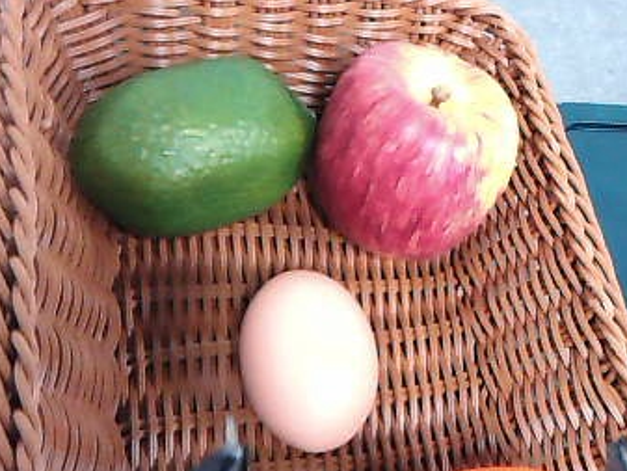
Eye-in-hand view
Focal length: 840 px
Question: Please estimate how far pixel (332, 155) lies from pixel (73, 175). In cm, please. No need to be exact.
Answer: 8 centimeters

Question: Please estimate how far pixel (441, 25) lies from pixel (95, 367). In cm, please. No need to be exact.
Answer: 19 centimeters

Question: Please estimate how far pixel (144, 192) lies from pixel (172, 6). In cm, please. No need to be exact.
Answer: 8 centimeters

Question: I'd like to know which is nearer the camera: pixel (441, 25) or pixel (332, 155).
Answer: pixel (332, 155)

